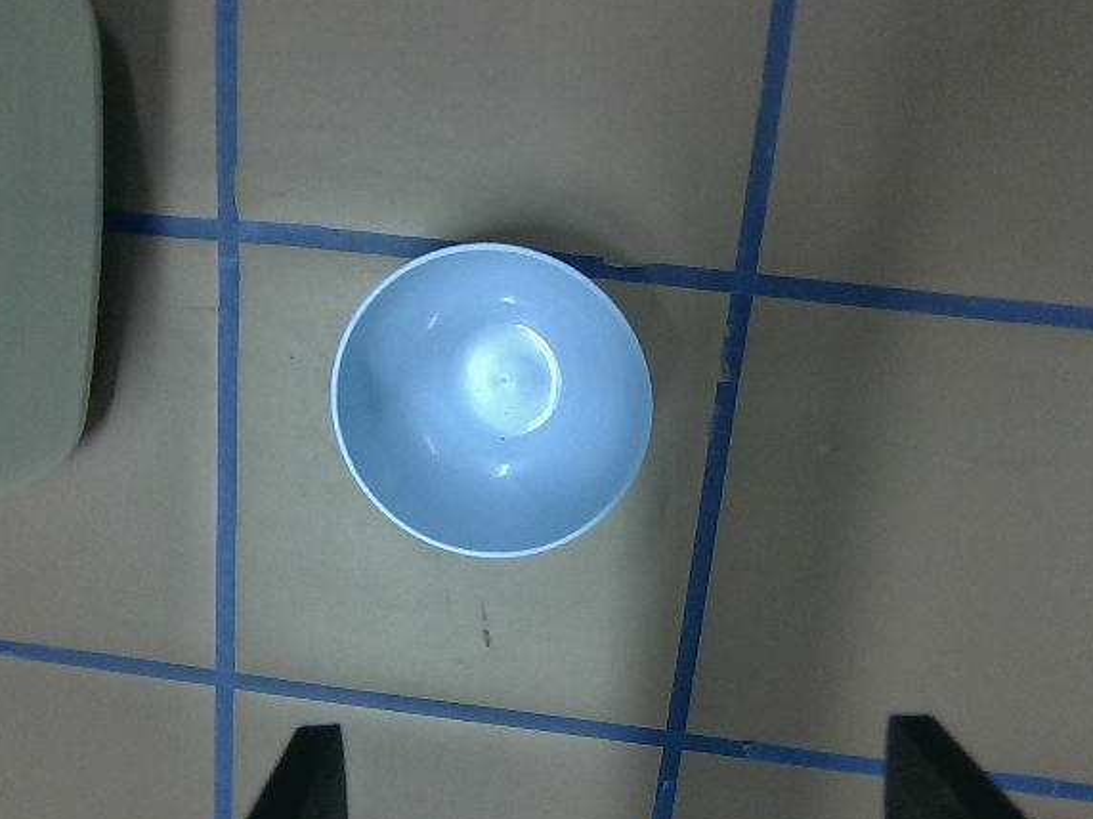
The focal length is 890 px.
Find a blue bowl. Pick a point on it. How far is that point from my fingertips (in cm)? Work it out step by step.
Where the fingertips would meet: pixel (608, 739), depth ≈ 16.0 cm
Blue bowl: pixel (493, 399), depth ≈ 42.0 cm
Forward = object depth − fingertip depth = 42.0 − 16.0 = 26.0 cm
Right of the fingertips ≈ -3.4 cm
Down from the fingertips ≈ -6.8 cm
Distance = √(forward² + right² + down²) = √(26.0² + (-3.4)² + (-6.8)²) = 27.1 cm
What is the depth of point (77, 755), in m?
0.496
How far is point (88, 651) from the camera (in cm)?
47.9
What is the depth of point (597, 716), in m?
0.465
